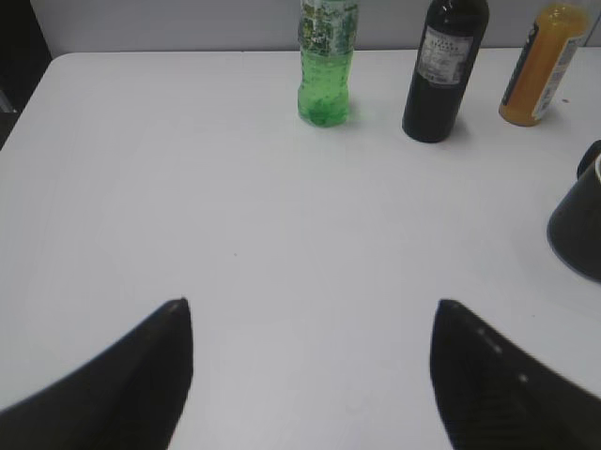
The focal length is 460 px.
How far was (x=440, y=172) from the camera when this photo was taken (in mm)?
475

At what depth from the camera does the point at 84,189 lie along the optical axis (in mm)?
440

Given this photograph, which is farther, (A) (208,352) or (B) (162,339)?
(A) (208,352)

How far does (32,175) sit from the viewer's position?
451 mm

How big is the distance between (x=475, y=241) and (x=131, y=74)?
459 mm

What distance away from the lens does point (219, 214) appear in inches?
16.65

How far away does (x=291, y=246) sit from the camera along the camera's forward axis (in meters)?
0.40

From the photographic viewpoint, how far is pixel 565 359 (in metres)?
0.33

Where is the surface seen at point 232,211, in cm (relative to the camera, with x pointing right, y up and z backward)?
(-6.6, 0.0, -42.6)

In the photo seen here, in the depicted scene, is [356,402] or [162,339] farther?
[356,402]

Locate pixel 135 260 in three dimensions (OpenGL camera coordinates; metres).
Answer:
(-0.139, -0.040, -0.383)

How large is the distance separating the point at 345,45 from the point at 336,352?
30.3 centimetres

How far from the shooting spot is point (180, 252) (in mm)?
390

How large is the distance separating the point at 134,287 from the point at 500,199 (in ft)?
1.12

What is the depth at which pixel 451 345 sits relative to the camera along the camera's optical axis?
0.345 ft

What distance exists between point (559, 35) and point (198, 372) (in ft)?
1.52

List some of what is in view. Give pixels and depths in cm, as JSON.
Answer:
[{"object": "wine bottle", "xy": [444, 70], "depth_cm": 44.7}]

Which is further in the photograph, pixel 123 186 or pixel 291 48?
pixel 291 48
